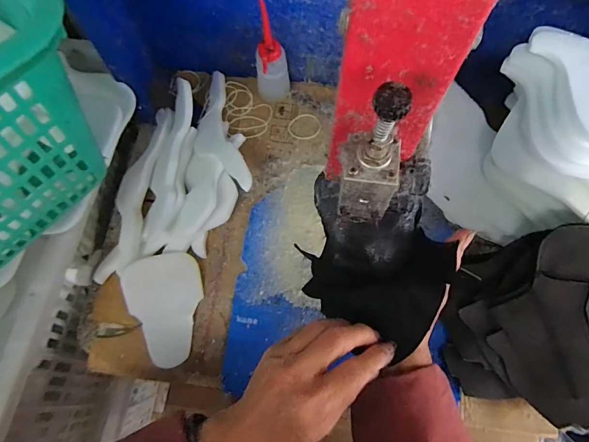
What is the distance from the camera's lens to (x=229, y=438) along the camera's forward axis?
1.013 feet

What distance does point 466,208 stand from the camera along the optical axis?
504 mm

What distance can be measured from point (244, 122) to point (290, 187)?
13.8cm

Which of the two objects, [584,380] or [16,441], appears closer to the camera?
[584,380]

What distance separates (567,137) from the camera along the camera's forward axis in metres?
0.382

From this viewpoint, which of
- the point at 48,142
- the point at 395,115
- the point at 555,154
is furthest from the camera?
the point at 555,154

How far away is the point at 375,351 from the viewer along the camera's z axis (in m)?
0.312

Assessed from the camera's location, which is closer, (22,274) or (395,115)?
(395,115)

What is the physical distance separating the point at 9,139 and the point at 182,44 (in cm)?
40.6

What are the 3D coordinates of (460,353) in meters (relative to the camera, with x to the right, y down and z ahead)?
(0.206, 0.165, 0.473)

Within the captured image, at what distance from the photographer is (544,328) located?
445 millimetres

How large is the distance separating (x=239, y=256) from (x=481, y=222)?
13.05 inches

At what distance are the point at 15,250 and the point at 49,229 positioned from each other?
0.040 m

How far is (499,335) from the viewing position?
46.7cm

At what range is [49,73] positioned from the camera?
0.901ft

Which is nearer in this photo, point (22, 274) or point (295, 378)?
point (295, 378)

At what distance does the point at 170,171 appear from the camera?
553mm

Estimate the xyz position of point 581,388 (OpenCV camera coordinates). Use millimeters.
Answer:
(325, 190, 431)

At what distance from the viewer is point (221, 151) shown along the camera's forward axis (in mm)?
537

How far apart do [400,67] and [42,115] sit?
0.270 meters

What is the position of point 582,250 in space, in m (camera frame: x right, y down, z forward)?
(0.301, 0.031, 0.397)

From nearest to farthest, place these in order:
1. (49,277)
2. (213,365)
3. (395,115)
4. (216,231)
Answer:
(395,115)
(49,277)
(213,365)
(216,231)

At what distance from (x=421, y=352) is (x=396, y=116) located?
236 millimetres
